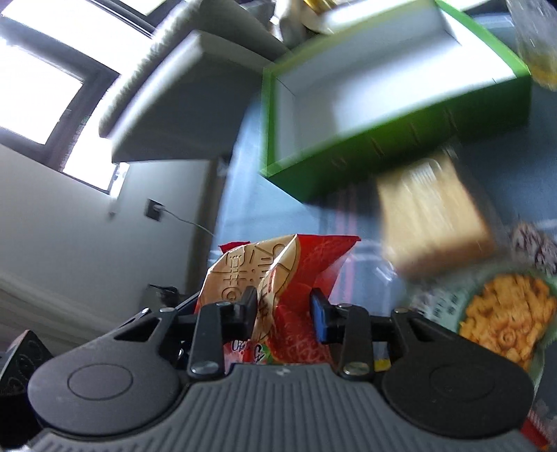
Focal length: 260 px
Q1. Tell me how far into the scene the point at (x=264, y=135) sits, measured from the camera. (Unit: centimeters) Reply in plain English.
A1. Looks like 27.3 centimeters.

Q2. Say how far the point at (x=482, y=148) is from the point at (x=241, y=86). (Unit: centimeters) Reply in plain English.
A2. Somewhere around 51.2 centimeters.

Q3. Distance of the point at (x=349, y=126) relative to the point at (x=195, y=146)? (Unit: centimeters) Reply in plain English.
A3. ~66.6 centimeters

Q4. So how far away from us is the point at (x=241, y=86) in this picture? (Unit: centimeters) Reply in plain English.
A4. 52.4 centimeters or so.

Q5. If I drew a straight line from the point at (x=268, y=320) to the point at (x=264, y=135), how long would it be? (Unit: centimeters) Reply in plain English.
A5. My estimate is 21.4 centimeters.

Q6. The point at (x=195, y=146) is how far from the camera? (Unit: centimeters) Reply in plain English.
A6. 81.6 centimeters or so.

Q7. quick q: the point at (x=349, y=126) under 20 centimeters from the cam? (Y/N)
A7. N

